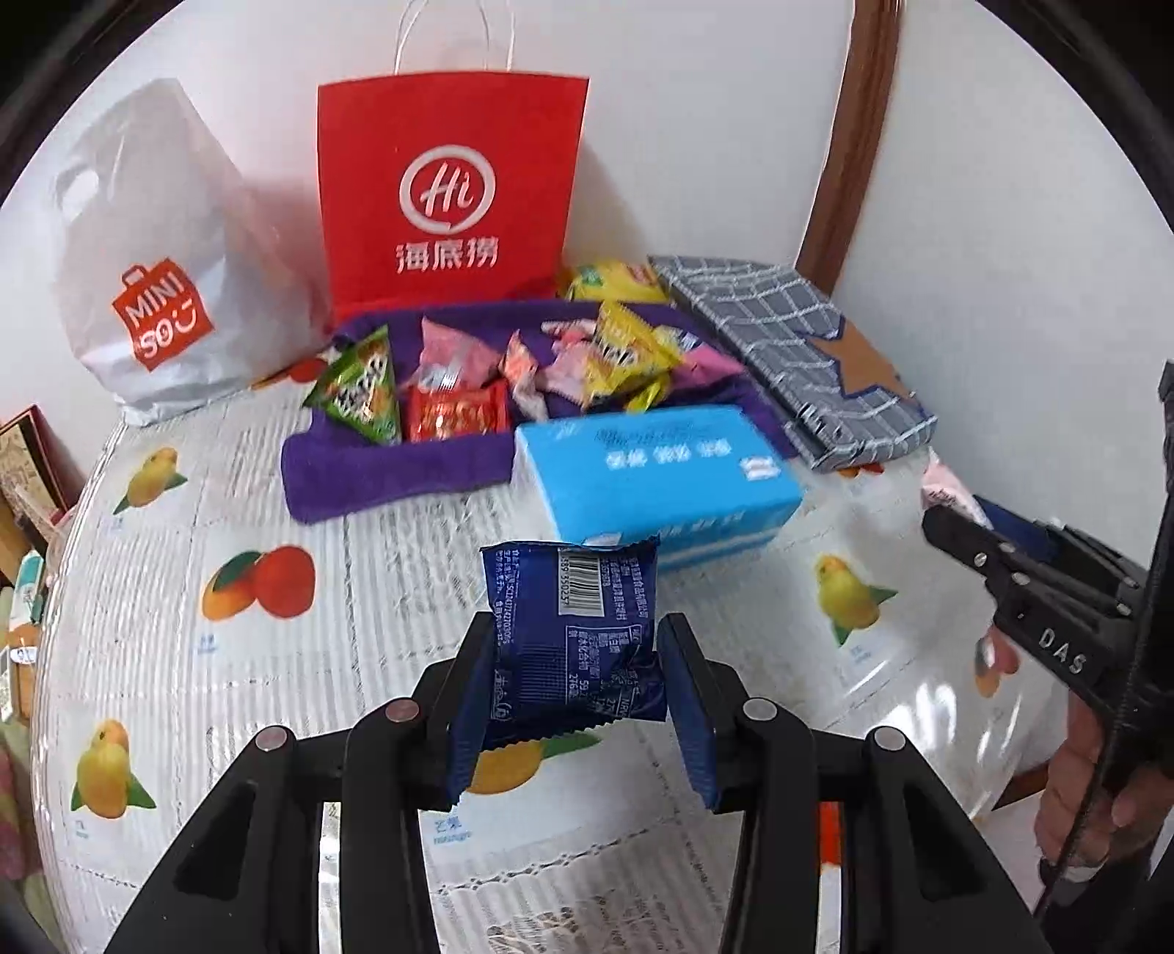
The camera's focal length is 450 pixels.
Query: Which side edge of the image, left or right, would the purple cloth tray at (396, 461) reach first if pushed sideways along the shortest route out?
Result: left
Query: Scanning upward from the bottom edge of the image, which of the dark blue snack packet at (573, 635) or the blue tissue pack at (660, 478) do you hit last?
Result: the blue tissue pack
